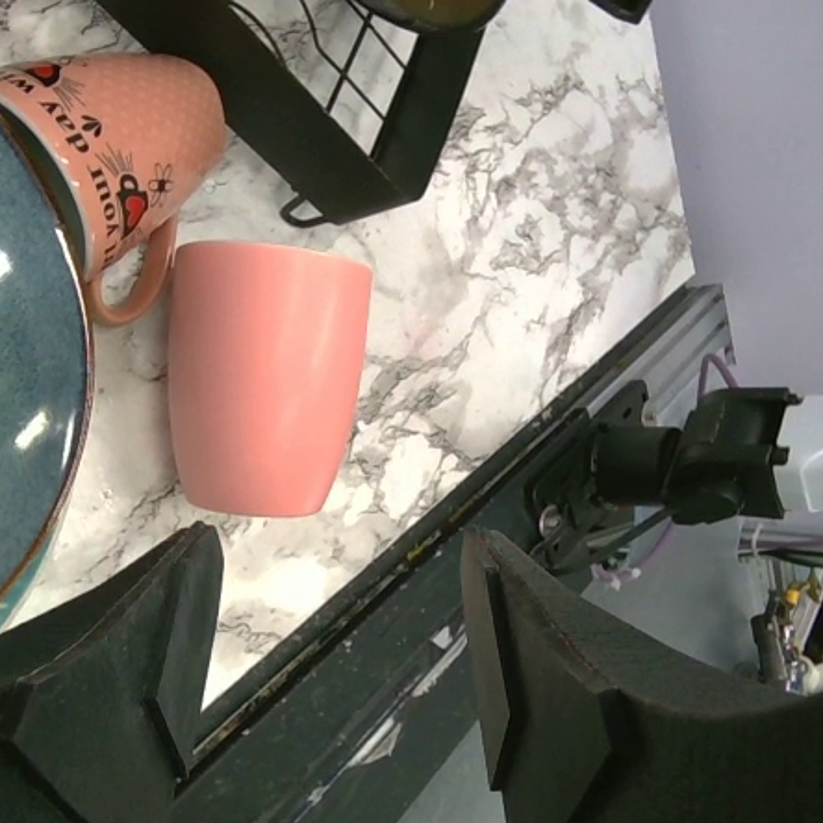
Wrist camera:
Would the pink mug at (265, 316) come within reach after the fingertips travel 6.9 cm straight toward it?

no

Horizontal direction for moving the pink mug at (265, 316) to the lettered salmon mug at (121, 130)? (left/right)

left

Which way in the image, up or down, should the robot move the lettered salmon mug at (121, 130) to put it at the pink mug at (265, 316)?

down

